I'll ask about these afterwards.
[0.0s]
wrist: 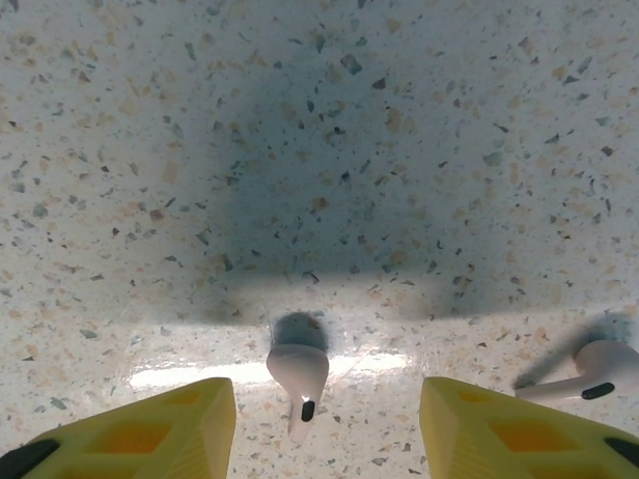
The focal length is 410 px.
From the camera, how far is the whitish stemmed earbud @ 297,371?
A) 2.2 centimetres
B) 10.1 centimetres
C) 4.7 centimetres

B

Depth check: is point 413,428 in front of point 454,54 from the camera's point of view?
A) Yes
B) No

B

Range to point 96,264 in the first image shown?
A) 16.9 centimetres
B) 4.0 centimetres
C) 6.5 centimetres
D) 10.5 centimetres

D

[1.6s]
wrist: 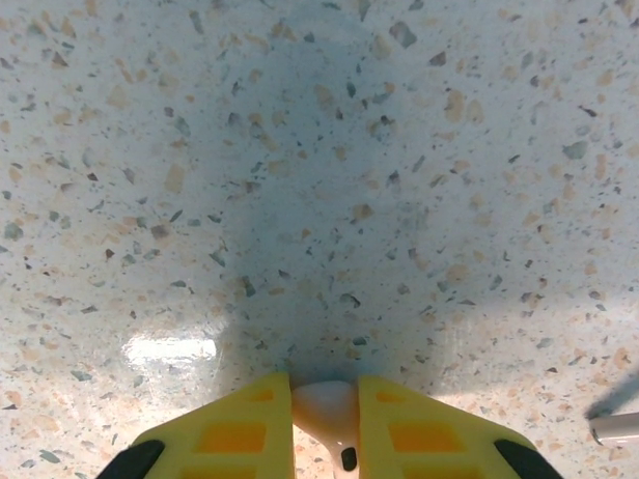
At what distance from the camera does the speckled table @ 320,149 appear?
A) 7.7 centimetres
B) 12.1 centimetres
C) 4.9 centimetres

A

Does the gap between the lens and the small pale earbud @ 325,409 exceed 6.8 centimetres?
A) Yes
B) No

A

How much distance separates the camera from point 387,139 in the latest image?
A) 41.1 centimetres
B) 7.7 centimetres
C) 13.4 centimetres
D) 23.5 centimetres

B

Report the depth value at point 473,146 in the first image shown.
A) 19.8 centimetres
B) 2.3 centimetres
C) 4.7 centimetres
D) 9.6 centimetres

D

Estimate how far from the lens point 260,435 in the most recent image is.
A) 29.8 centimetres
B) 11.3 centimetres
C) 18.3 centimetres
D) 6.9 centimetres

D

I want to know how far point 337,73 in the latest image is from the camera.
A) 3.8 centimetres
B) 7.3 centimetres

B

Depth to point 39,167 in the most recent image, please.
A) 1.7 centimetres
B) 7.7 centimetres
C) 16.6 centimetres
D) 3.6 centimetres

B

